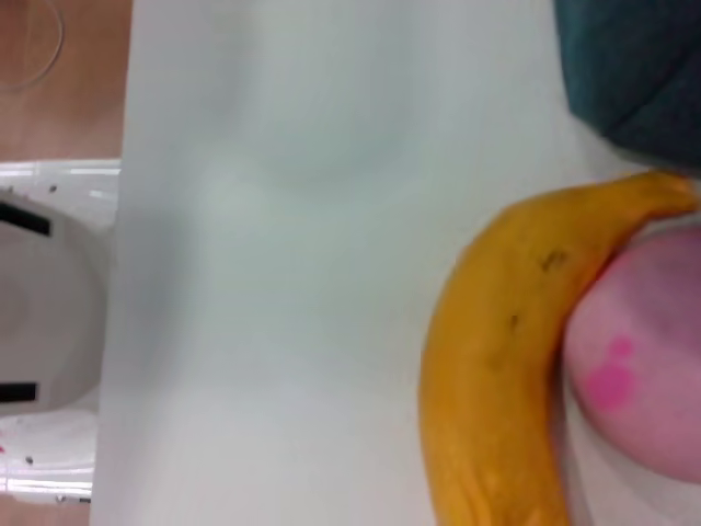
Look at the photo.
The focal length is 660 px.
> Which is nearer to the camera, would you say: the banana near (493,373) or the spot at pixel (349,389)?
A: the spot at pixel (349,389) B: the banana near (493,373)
B
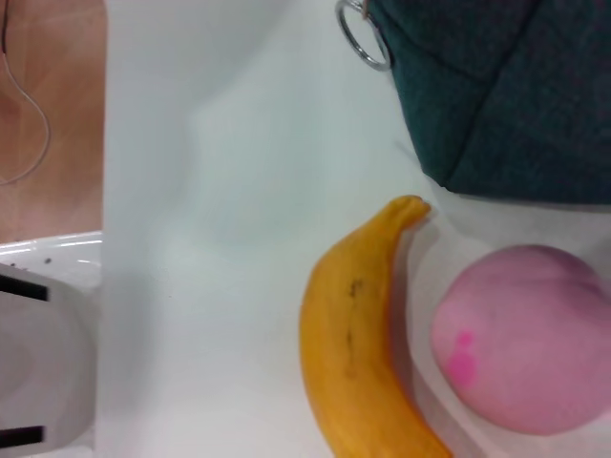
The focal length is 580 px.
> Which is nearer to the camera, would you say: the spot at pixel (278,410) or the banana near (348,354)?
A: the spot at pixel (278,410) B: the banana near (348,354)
B
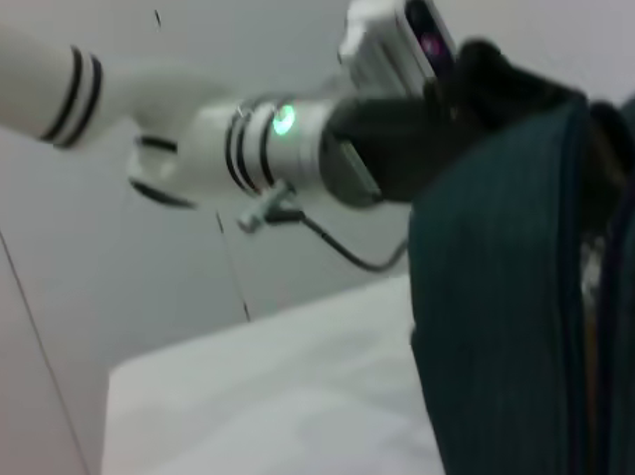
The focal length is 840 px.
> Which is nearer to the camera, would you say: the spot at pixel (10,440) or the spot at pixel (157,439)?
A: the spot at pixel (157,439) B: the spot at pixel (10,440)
A
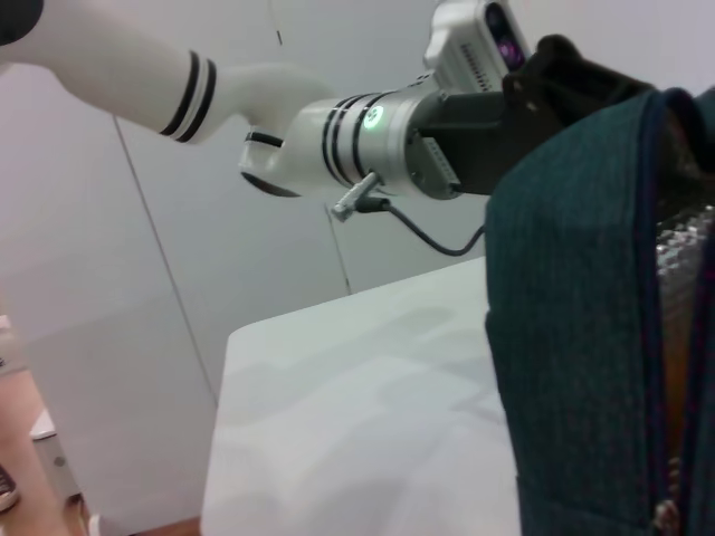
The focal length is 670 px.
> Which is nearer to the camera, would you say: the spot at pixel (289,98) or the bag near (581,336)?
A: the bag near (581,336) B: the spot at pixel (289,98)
A
